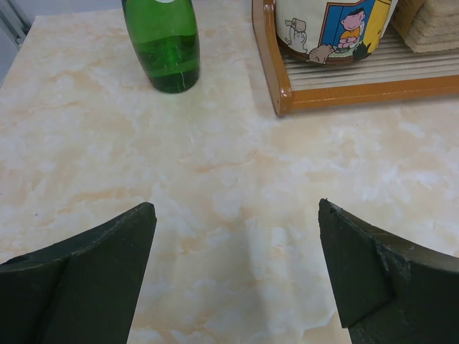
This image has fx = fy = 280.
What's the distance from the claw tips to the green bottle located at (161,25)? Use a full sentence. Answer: The distance from the fingertips to the green bottle located at (161,25) is 19.2 cm.
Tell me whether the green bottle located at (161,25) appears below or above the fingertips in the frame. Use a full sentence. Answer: The green bottle located at (161,25) appears above the fingertips in the frame.
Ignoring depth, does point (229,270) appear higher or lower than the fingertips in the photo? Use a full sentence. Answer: In the photo, point (229,270) appears lower than the fingertips.
